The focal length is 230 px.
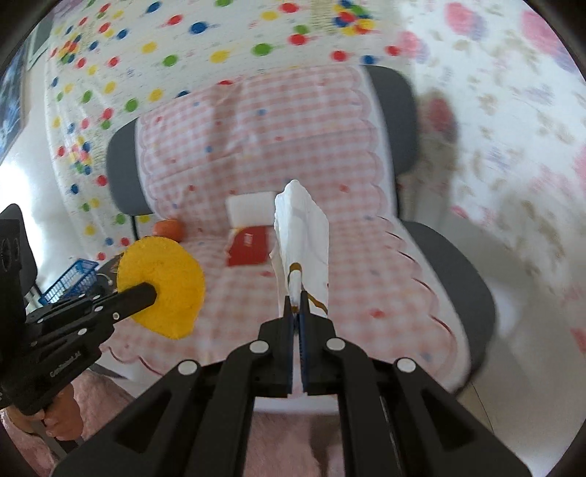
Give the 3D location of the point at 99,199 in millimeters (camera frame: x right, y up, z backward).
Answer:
(-719, 180, -604)

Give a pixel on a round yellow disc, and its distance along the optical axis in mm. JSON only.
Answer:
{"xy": [161, 286], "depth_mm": 153}

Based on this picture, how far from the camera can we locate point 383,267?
0.32 meters

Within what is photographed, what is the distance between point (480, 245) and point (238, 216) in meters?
0.62

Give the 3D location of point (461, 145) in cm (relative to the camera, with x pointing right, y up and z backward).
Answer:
(45.1, 27.2, -43.1)

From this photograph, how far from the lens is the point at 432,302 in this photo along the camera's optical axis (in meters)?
0.24

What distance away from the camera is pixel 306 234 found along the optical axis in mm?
136

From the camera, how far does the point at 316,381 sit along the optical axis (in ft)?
0.22

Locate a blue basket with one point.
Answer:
[71, 281]

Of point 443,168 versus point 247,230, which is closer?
point 247,230

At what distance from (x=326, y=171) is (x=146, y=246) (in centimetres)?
38.3

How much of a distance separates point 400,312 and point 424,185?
0.60 meters

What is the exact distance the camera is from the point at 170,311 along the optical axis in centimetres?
15.8

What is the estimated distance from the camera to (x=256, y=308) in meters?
0.29

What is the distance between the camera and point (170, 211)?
513mm

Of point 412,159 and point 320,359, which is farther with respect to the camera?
point 412,159

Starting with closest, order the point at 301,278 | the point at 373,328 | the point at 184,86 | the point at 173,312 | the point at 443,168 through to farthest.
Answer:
the point at 301,278 → the point at 173,312 → the point at 373,328 → the point at 184,86 → the point at 443,168

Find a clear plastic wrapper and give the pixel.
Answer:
(302, 235)

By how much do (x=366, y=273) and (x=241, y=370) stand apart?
11.18 inches

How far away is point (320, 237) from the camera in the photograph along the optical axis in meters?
0.15
